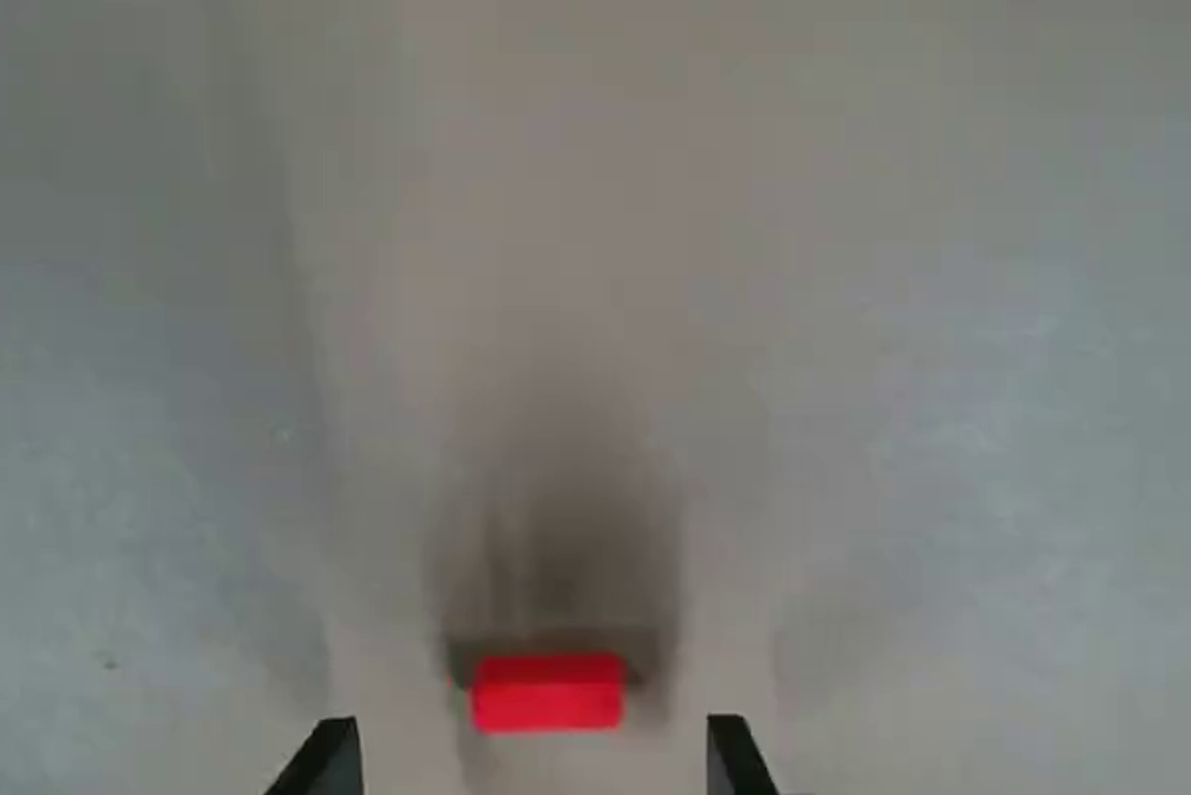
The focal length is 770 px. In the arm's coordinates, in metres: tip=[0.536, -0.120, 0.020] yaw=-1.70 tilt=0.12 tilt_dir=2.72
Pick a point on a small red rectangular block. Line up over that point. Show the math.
Small red rectangular block: at (545, 692)
Where the gripper would land: (541, 722)
Error right in the image ≈ 0.000 m
Error up in the image ≈ 0.006 m
Image right, in the arm's axes = (cos(yaw), sin(yaw)) = (cos(-1.70), sin(-1.70)) = (-0.129, -0.992)
Image up, in the arm's axes = (-sin(yaw), cos(yaw)) = (0.992, -0.129)
Move = error right × image right + error up × image up = 0.000 × (-0.129, -0.992) + 0.006 × (0.992, -0.129) = (0.006, -0.001) m
New position = tip + move = (0.536, -0.120) + (0.006, -0.001) = (0.542, -0.121) m
Length of the move = √(0.006² + (-0.001)²) = 0.006 m
Already lined up (within 0.02 m)? 0.006 < 0.02, so yes
